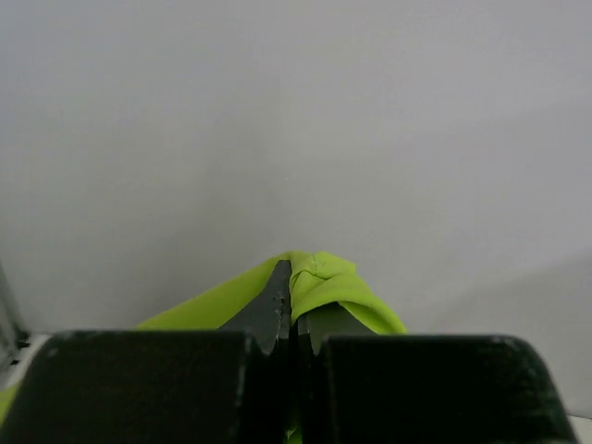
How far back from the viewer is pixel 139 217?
0.413m

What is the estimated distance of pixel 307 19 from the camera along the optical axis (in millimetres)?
277

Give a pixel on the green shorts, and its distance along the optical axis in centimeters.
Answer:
[320, 277], 11.4 centimeters

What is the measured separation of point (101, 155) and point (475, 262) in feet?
1.463

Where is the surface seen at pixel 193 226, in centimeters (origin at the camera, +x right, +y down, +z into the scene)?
(-11.9, 0.6, 41.9)

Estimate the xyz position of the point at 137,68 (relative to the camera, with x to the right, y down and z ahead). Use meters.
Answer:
(-0.135, -0.130, 0.305)

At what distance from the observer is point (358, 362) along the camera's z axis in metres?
0.032

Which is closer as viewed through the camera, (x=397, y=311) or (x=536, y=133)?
(x=536, y=133)

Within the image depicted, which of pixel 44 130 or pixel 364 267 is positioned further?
pixel 364 267

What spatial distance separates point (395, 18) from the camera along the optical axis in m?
0.273

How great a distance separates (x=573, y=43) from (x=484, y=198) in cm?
15.4

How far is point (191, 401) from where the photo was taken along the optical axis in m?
0.030

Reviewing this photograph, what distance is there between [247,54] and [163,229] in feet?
0.753

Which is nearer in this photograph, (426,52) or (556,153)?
(426,52)

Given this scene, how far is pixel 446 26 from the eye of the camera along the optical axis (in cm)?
27.6

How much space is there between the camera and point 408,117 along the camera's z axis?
0.325m

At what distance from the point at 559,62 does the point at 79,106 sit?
0.417 metres

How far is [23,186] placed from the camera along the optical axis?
0.387m
